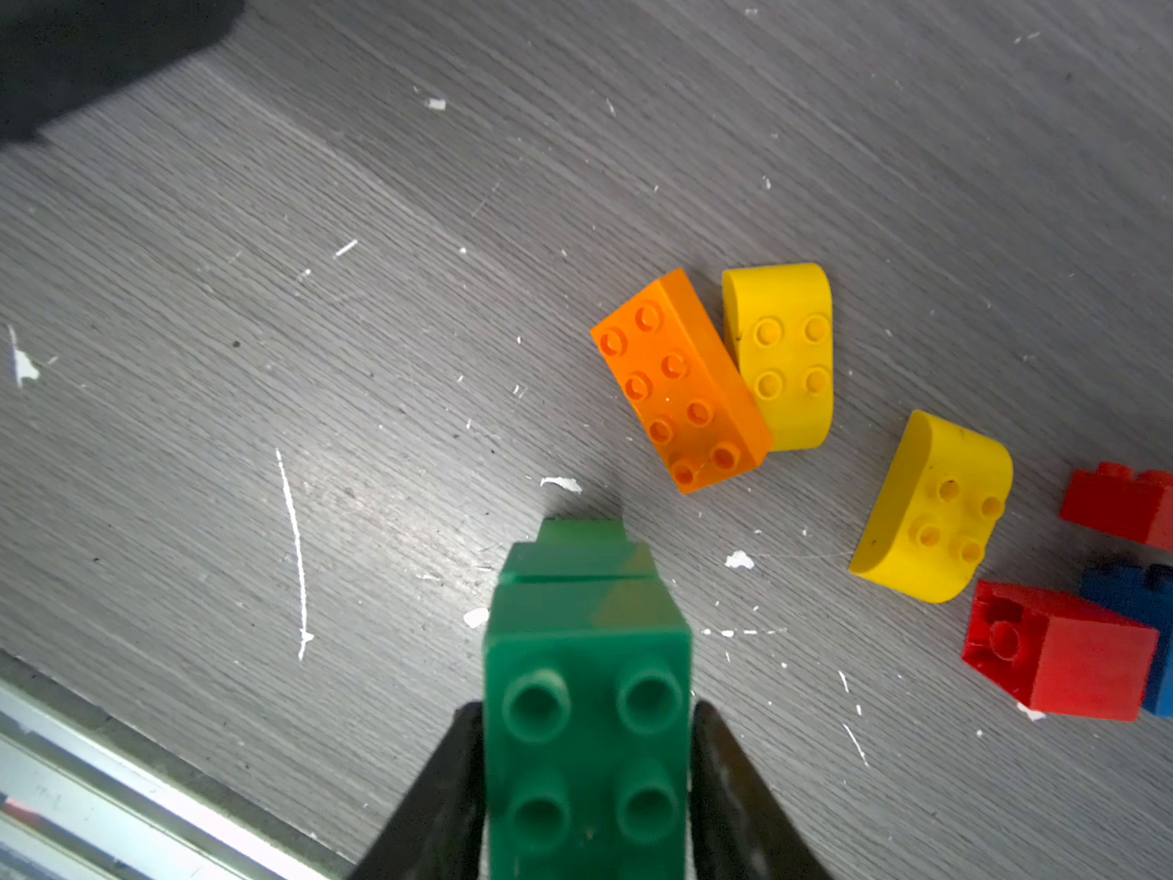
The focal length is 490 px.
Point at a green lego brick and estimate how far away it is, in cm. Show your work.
Position in the image: (585, 643)
Endpoints: (484, 728), (688, 728)
Size in the image = 688 - 484 = 204 px
Physical size: about 3.2 cm
Depth = focal length * physical size / size in the image = 490 * 3.2 / 204 = 7.7 cm
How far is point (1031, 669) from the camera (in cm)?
16.9
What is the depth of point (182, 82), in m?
0.17
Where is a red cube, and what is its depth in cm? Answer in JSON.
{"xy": [1069, 655], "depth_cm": 16.5}
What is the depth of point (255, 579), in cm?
19.4
